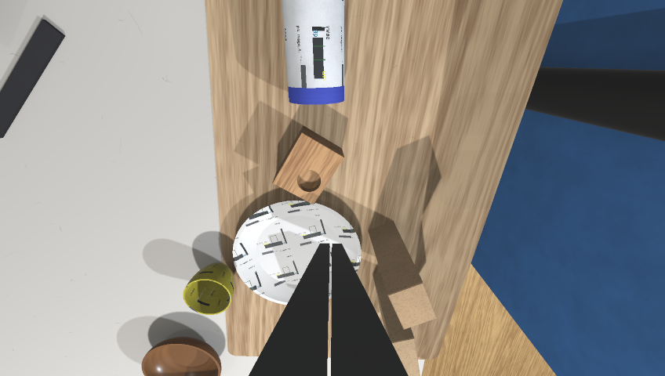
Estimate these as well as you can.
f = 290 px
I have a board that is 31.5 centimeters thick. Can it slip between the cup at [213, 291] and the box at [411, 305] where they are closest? No.
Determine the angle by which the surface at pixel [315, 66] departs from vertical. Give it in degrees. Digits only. 90
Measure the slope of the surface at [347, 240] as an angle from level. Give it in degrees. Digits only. 28
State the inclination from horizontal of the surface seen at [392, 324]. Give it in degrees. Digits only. 90
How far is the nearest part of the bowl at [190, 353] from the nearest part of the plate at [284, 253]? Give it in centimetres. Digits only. 12.1
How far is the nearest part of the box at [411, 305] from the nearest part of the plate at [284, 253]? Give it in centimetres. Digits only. 1.5
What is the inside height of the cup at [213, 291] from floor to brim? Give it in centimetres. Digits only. 4.3
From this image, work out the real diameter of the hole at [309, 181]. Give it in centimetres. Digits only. 2.7
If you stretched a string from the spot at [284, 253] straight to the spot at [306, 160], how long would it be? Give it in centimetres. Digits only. 15.4
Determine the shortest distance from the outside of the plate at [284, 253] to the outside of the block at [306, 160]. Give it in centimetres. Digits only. 0.7
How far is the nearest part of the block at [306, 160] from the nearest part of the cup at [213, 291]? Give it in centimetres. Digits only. 15.0
